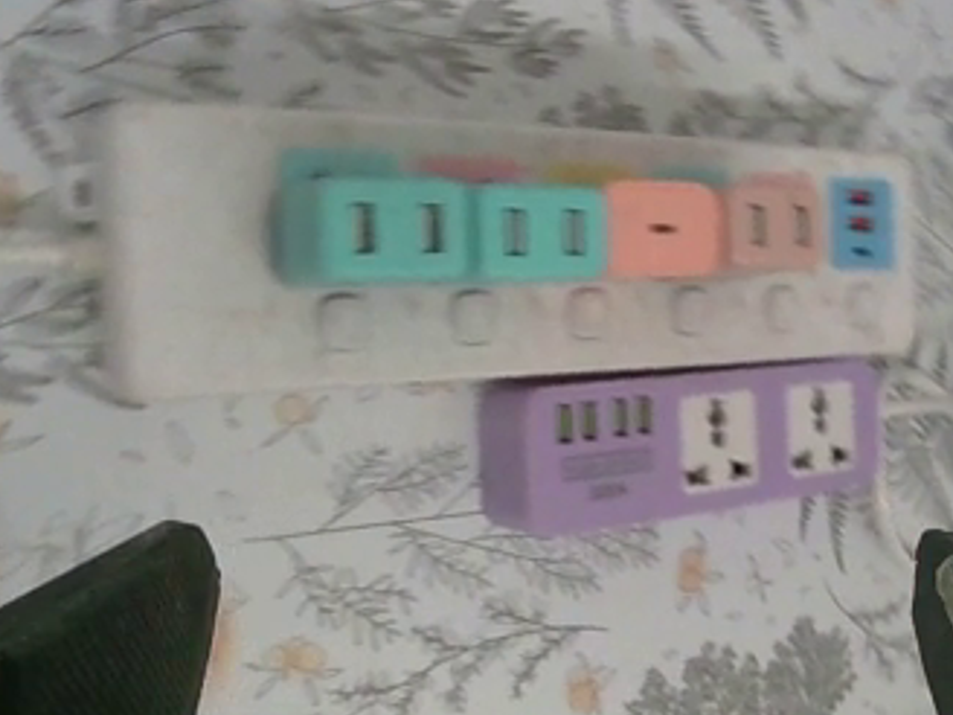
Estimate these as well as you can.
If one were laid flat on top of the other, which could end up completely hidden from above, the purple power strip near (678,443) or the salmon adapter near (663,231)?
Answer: The salmon adapter
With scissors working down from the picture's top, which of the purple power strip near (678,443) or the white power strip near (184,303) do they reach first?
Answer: The white power strip
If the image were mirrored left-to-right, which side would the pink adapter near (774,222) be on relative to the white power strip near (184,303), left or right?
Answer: Left
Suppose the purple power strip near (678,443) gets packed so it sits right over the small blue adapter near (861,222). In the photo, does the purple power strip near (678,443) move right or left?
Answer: Right
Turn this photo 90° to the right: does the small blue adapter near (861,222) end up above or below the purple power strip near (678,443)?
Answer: Below
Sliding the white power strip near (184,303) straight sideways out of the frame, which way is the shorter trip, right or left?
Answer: Left
